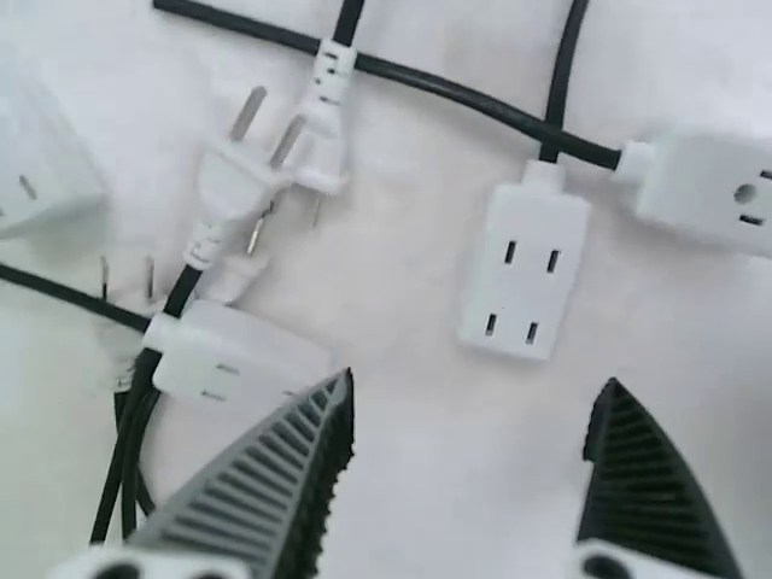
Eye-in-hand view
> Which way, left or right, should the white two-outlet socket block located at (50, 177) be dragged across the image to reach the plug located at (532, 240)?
Right.
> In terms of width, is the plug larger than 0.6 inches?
Yes.
